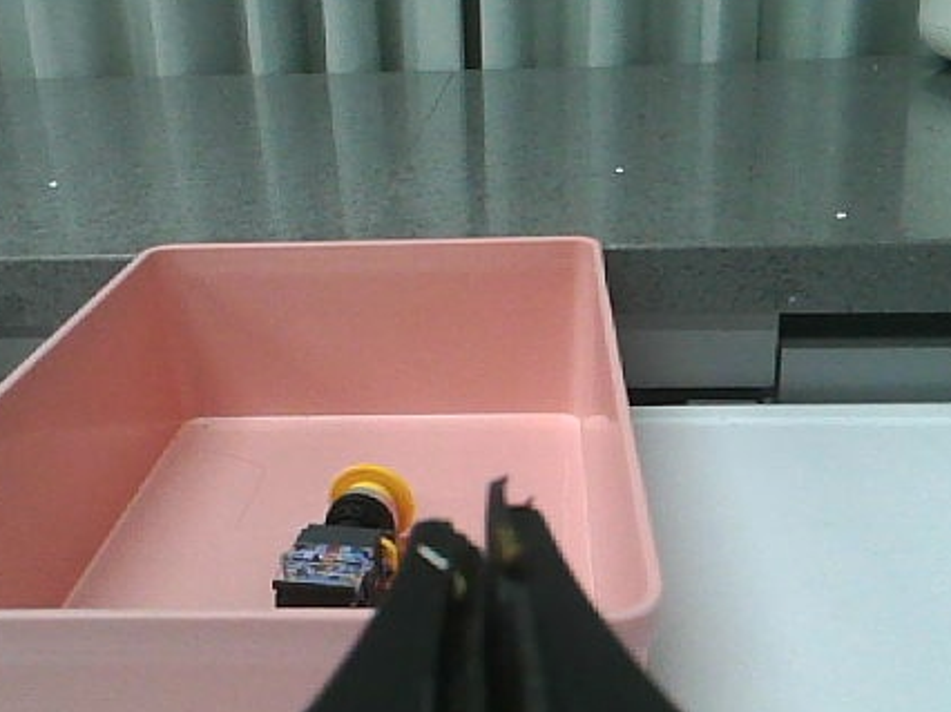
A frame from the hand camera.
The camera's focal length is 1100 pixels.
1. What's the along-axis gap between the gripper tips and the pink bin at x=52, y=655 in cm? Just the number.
14.2
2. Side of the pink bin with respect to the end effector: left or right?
left
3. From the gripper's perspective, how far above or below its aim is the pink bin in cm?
down 11.9
